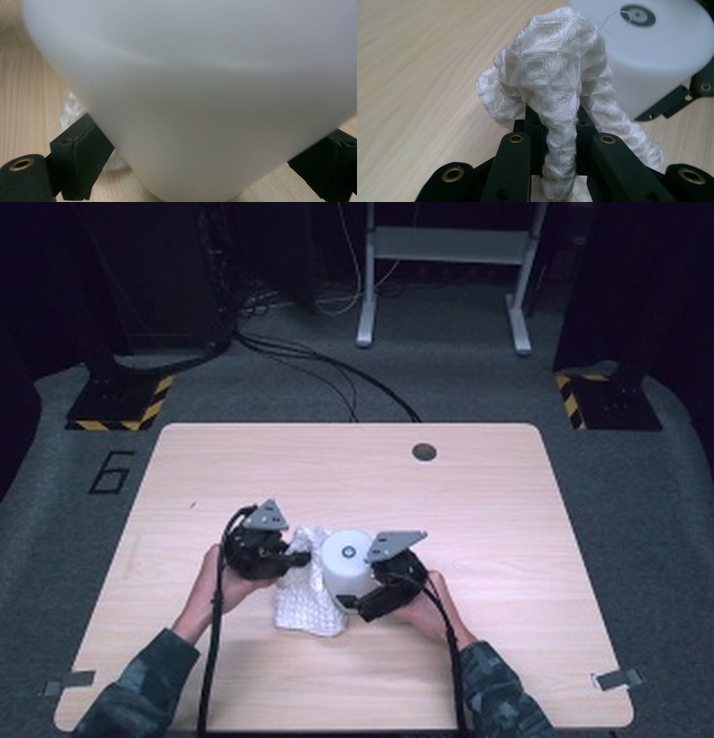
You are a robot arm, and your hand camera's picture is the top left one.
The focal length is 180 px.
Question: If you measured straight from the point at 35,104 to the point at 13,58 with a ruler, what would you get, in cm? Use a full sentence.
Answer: The real-world distance between the point at 35,104 and the point at 13,58 is approximately 8.1 cm.

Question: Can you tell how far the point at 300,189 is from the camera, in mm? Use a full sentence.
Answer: The camera is separated from the point at 300,189 by 122 mm.

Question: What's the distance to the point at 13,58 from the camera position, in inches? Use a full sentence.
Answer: Measured from the camera, the point at 13,58 is 7.9 in away.

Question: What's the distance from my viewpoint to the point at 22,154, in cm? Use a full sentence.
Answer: Looking through the camera, the point at 22,154 is about 13.7 cm away.

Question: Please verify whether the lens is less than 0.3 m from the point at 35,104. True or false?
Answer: true

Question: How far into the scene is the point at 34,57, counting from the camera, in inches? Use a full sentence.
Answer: In this image, the depth of the point at 34,57 is roughly 7.9 in.

